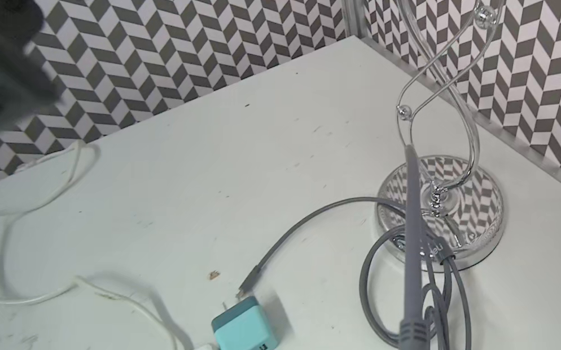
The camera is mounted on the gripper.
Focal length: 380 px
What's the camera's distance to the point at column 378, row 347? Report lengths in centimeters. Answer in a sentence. The camera sees the point at column 378, row 347 at a depth of 33.2 cm.
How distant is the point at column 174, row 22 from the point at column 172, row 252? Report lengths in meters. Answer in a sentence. The Euclidean distance from the point at column 172, row 252 to the point at column 174, row 22 measures 0.346 m.
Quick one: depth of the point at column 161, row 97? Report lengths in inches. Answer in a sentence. The distance between the lens and the point at column 161, row 97 is 27.4 in.
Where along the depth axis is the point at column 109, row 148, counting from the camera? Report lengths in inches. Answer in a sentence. The z-distance from the camera to the point at column 109, row 148 is 25.3 in.
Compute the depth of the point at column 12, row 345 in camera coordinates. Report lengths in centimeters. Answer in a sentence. From the lens, the point at column 12, row 345 is about 44.1 cm away.
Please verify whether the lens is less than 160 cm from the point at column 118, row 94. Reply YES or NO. YES
